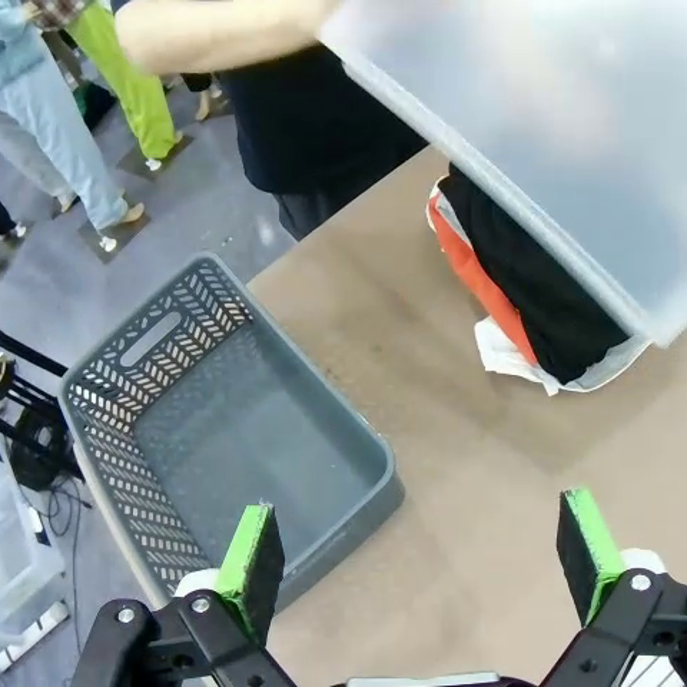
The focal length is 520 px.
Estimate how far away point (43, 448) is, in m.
1.266
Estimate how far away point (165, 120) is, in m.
2.054
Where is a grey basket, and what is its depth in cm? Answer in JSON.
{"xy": [198, 411], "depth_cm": 54.4}
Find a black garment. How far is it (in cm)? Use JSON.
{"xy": [570, 332], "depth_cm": 43.7}
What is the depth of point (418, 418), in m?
0.513
